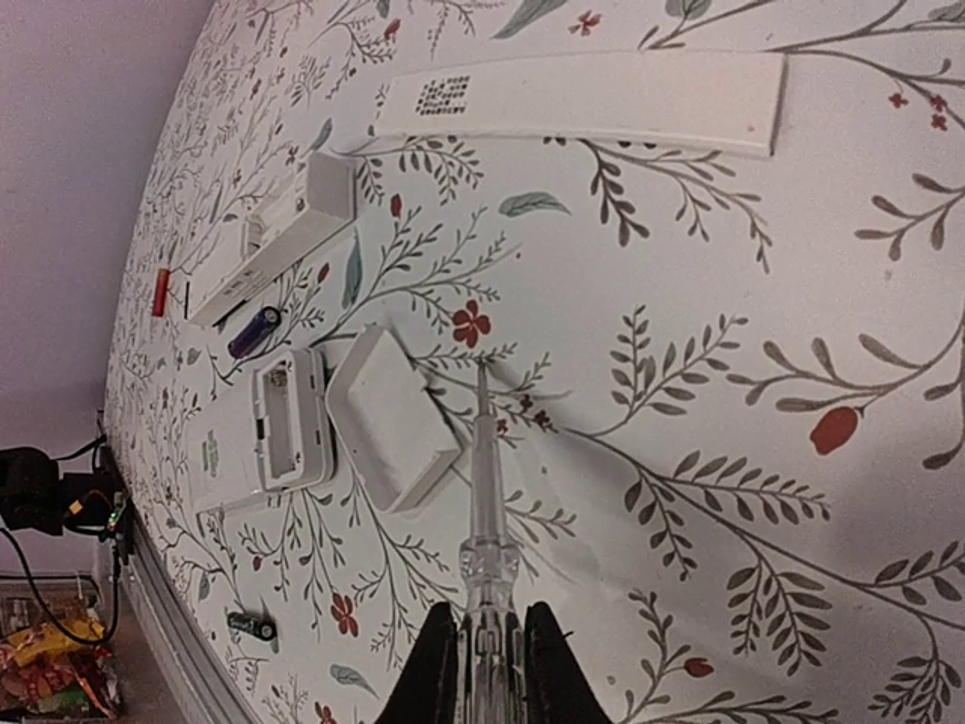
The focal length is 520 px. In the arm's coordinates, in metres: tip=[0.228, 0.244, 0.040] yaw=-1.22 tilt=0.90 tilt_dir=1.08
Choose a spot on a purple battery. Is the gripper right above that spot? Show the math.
Purple battery: pixel (266, 320)
Spot straight below the gripper: (577, 586)
Gap right in the picture: about -0.152 m
Gap up in the picture: about 0.095 m
Picture right, in the arm's axes = (cos(yaw), sin(yaw)) = (cos(-1.22), sin(-1.22)) = (0.344, -0.939)
Picture up, in the arm's axes = (-sin(yaw), cos(yaw)) = (0.939, 0.344)
Move = gap right * picture right + gap up * picture up = -0.152 * (0.344, -0.939) + 0.095 * (0.939, 0.344) = (0.037, 0.175) m
Target = tip + move = (0.228, 0.244) + (0.037, 0.175) = (0.265, 0.419) m
Distance to move = sqrt(0.037^2 + 0.175^2) = 0.179 m
Lined up (within 0.02 m)? 0.179 >= 0.02, so no
